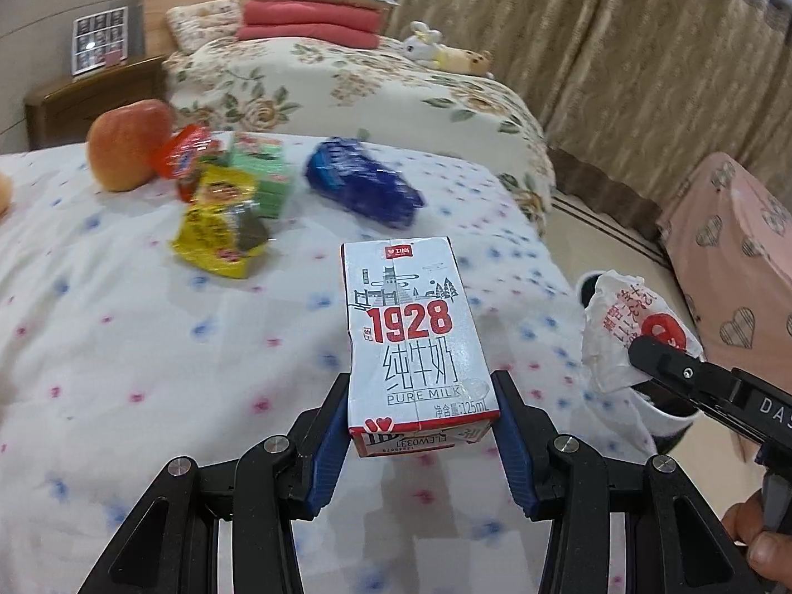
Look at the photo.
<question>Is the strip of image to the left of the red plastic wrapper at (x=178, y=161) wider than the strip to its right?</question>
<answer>no</answer>
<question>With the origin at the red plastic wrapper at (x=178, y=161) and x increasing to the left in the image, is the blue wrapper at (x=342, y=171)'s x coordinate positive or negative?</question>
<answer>negative</answer>
